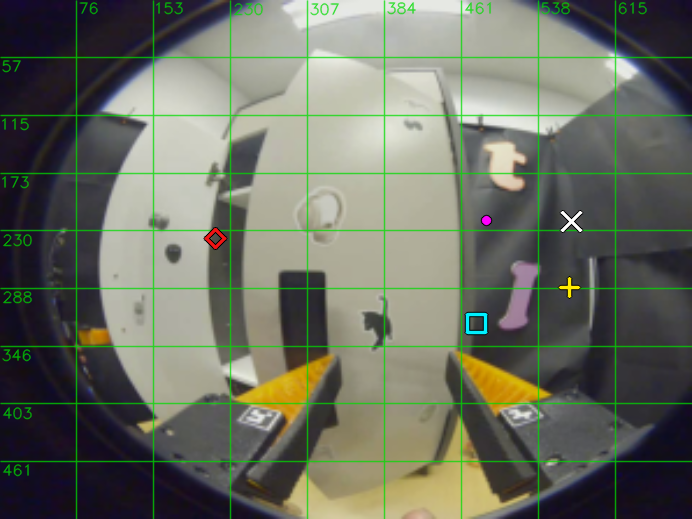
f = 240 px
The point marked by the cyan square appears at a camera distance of 0.73 meters.
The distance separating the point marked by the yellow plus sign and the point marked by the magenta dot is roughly 0.48 meters.
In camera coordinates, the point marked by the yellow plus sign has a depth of 0.57 meters.
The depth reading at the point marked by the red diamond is 0.52 meters.
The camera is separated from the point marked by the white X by 0.57 meters.
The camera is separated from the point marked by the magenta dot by 0.73 meters.
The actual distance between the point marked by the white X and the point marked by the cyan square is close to 0.63 meters.
